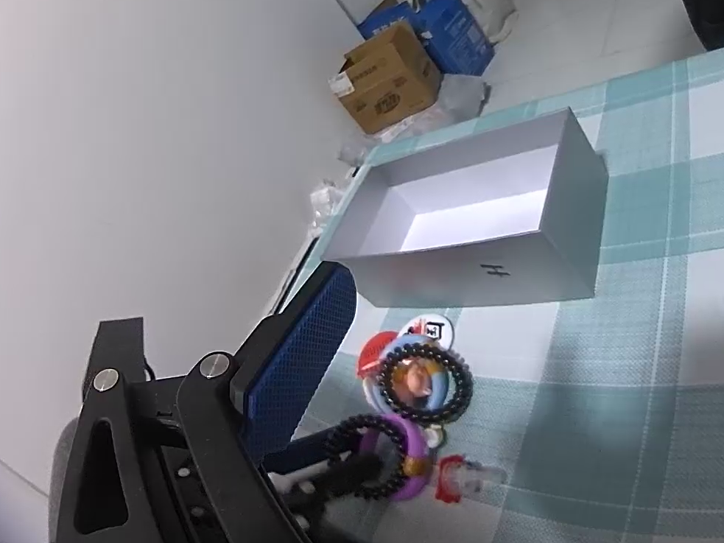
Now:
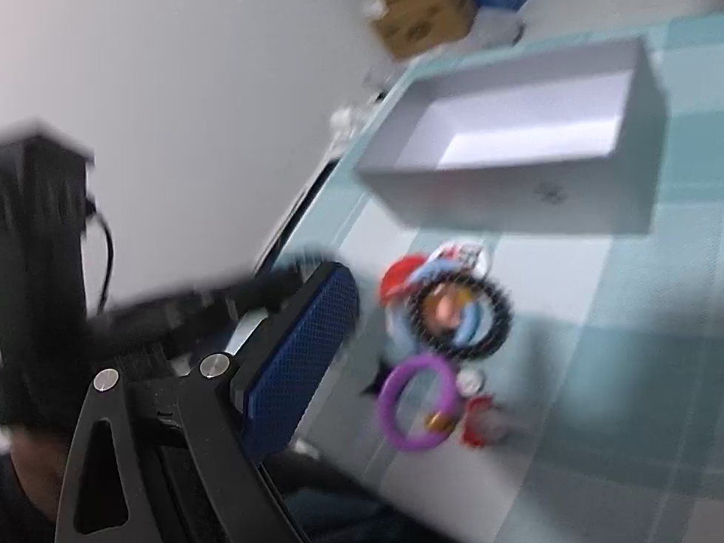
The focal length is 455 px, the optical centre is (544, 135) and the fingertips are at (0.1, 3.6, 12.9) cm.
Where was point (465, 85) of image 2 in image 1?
[419, 168]
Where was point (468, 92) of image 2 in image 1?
[421, 175]
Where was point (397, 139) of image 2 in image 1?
[360, 227]
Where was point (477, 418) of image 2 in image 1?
[449, 475]
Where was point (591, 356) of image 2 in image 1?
[547, 413]
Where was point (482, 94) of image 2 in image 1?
[434, 176]
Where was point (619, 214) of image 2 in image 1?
[563, 280]
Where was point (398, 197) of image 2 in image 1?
[367, 278]
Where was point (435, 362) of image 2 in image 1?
[408, 428]
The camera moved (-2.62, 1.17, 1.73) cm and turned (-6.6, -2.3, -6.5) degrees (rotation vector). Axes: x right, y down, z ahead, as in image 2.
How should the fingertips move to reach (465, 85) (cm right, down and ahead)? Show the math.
In image 1: (419, 168)
Lens distortion: too large to triangulate
Estimated depth ≈ 32.6 cm
Right of the camera ≈ -5.8 cm
Down from the camera ≈ -3.7 cm
Offset = (right, down, depth) - fingertips = (-5.8, -3.7, 32.6) - (0.1, 3.6, 12.9) = (-5.9, -7.3, 19.7) cm
Between the fingers? no
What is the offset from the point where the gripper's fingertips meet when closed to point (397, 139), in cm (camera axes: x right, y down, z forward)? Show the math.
In image 1: (360, 227)
Lens distortion: too large to triangulate
Estimated depth ≈ 31.6 cm
Right of the camera ≈ -10.6 cm
Down from the camera ≈ 0.3 cm
Offset = (right, down, depth) - fingertips = (-10.6, 0.3, 31.6) - (0.1, 3.6, 12.9) = (-10.7, -3.3, 18.7) cm
Between the fingers? no
